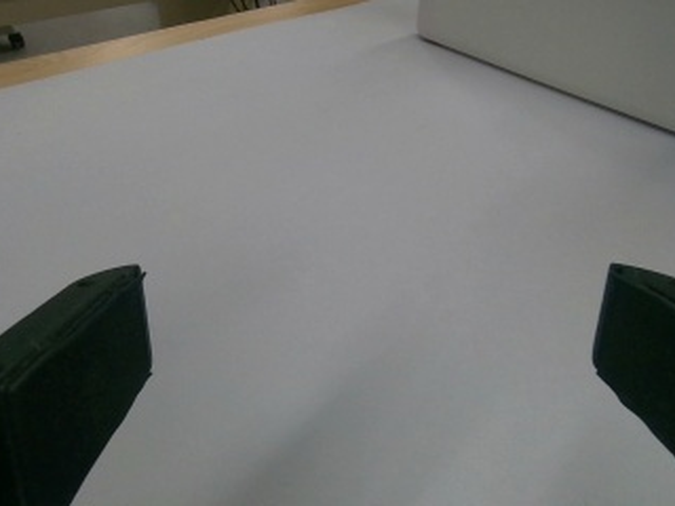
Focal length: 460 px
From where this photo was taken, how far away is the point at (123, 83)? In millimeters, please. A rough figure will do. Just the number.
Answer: 326
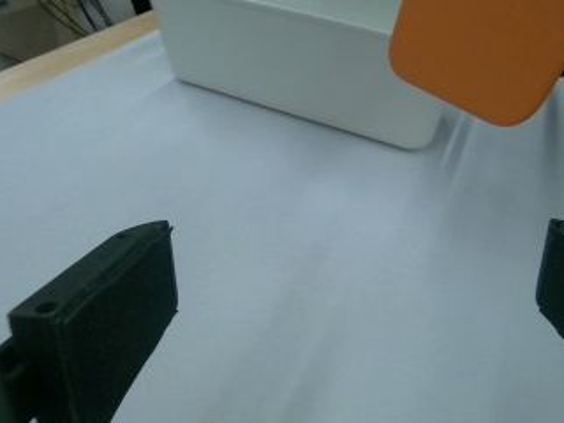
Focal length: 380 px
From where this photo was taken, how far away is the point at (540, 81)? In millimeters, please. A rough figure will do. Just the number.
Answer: 144
